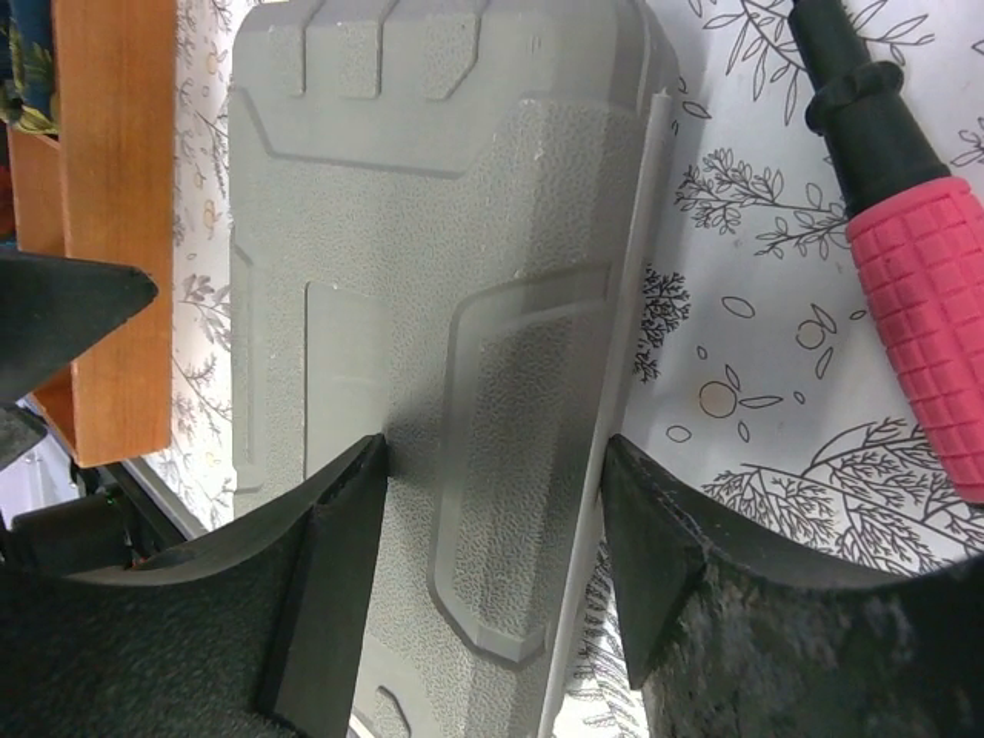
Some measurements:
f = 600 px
[request] Write the position of the pink handle relative to the camera as x, y, z, in millimeters, using the axes x right, y up, z backward.
[reply] (69, 21, -98)
